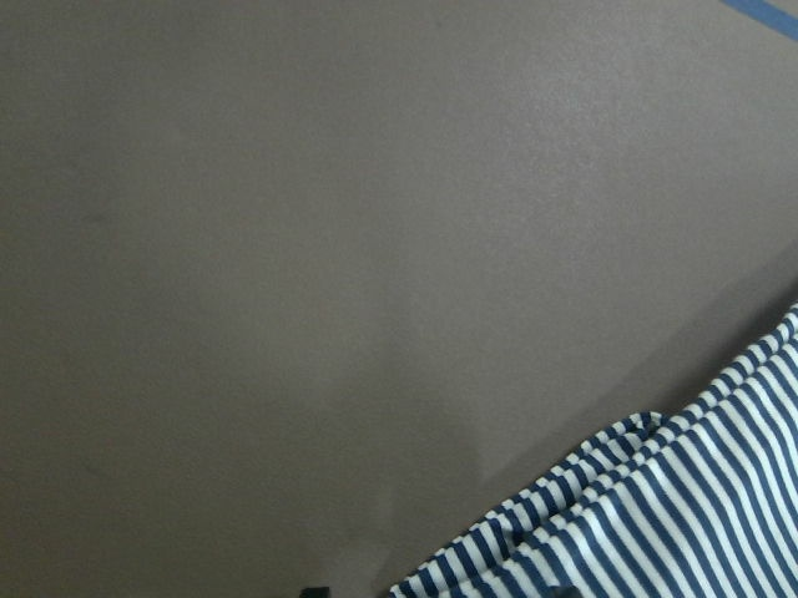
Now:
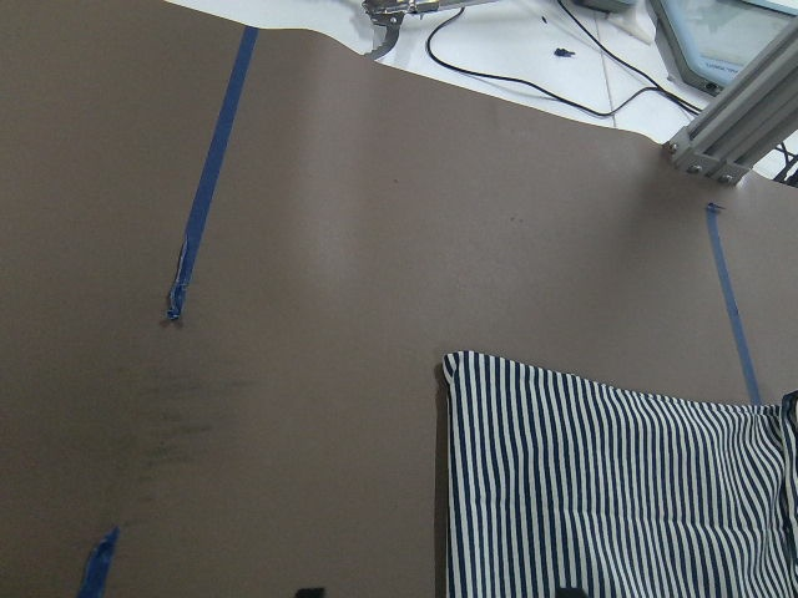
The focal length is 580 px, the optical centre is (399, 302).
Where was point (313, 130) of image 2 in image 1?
out of view
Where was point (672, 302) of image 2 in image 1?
out of view
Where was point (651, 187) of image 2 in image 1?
out of view
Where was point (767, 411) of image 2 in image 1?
out of view
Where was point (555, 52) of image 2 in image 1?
out of view
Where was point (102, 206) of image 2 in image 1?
out of view
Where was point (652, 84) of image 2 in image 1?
out of view
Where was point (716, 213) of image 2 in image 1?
out of view
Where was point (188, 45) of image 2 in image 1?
out of view
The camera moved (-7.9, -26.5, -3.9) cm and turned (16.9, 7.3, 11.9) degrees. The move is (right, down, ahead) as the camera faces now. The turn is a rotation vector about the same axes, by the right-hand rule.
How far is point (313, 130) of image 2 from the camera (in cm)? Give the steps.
Match in image 1: out of view, so can't triangulate
Depth ≈ 40.8 cm
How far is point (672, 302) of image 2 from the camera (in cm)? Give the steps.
Match in image 1: out of view, so can't triangulate
Depth ≈ 43.4 cm
